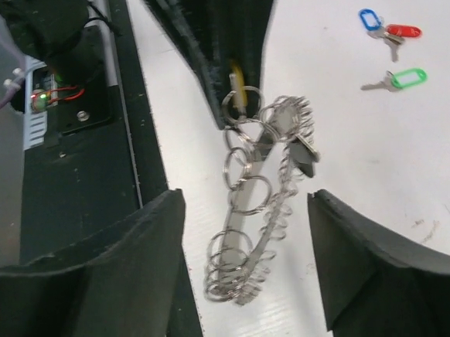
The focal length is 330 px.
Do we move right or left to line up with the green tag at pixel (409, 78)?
Right
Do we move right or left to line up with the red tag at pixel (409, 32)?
Right
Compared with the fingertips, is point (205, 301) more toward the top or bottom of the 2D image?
Bottom
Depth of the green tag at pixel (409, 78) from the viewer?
42.6 cm
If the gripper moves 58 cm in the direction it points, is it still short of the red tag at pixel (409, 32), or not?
Nope
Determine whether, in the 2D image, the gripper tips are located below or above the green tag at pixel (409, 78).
Below
